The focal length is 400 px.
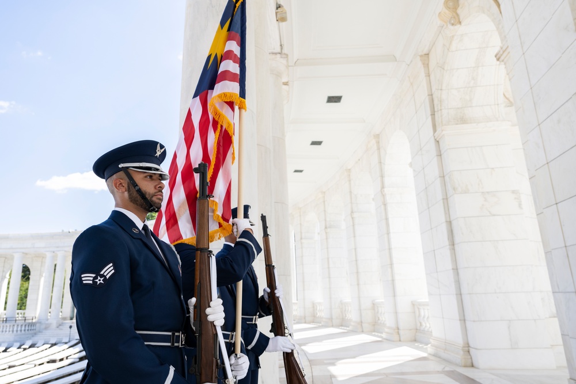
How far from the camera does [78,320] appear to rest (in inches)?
74.6

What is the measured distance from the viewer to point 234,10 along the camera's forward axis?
12.5ft

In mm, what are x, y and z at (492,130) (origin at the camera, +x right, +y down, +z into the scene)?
(5157, -1552, 9984)

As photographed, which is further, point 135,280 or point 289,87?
point 289,87

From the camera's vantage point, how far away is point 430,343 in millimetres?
11367

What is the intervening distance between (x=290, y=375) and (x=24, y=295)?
211 ft

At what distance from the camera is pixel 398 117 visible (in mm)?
13672

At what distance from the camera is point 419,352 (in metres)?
11.7

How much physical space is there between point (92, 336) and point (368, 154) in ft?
52.8

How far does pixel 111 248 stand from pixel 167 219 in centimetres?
125

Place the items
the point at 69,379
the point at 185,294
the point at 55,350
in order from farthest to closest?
the point at 55,350, the point at 69,379, the point at 185,294

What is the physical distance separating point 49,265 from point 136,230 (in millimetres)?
41608

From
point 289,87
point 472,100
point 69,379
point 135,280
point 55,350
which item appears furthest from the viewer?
point 55,350

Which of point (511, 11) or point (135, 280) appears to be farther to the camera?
point (511, 11)

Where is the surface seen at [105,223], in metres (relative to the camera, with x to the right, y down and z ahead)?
(-1.02, 0.17, 2.21)

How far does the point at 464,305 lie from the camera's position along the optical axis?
31.2 ft

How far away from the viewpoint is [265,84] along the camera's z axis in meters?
7.25

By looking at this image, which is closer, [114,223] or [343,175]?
[114,223]

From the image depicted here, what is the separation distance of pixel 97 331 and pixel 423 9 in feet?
35.5

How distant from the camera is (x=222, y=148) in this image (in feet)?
11.5

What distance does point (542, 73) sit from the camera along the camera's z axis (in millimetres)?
5254

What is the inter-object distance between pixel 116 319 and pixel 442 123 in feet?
33.3

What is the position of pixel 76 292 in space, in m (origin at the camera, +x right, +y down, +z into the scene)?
(-1.01, 0.48, 1.90)
